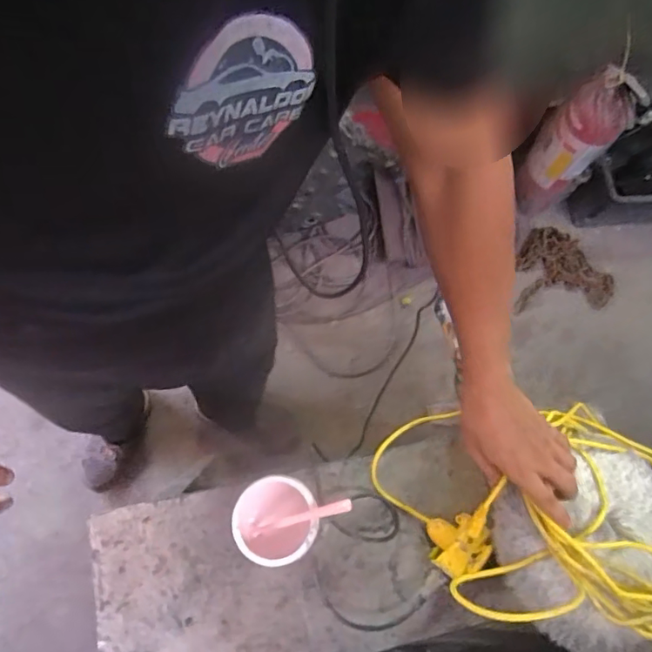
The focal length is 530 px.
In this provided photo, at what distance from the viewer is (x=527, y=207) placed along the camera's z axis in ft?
5.347

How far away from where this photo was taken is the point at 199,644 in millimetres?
659

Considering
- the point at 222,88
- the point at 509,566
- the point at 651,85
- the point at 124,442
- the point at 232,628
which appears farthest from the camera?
the point at 651,85

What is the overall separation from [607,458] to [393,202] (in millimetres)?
981

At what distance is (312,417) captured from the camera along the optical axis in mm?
1331

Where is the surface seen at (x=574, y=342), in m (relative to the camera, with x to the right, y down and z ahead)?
(0.737, 0.049, 1.554)

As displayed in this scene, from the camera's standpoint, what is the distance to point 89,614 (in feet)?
3.994

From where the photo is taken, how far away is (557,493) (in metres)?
0.562

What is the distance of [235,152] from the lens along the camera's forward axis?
0.281 meters

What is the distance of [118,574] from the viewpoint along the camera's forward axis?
67.6cm

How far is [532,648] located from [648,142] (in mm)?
1188

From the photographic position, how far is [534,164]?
1599 millimetres

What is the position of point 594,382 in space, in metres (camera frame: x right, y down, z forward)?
(0.796, 0.167, 1.550)

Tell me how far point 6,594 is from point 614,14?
2166mm

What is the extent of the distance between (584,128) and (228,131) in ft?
5.101

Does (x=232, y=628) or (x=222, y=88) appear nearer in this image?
(x=222, y=88)

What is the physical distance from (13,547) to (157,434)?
423 millimetres

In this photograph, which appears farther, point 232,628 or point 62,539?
point 62,539

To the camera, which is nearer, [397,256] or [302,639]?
[302,639]

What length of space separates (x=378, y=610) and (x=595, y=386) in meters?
1.132

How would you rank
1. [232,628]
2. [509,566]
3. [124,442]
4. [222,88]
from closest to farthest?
1. [222,88]
2. [509,566]
3. [232,628]
4. [124,442]

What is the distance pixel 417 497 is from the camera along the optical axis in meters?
0.753

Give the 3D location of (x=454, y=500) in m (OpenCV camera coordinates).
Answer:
(0.188, 0.253, 0.760)
